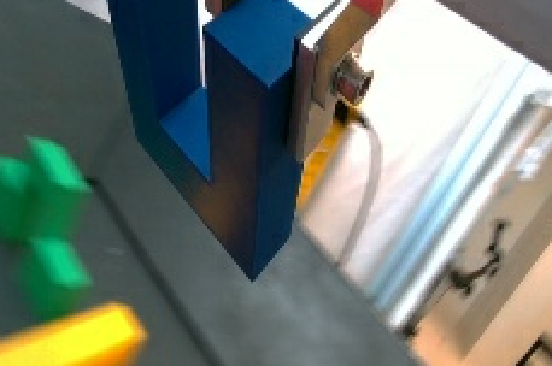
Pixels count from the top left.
For a two-finger grasp, how wide is the green stepped block at (54,280) in mm?
About 63 mm

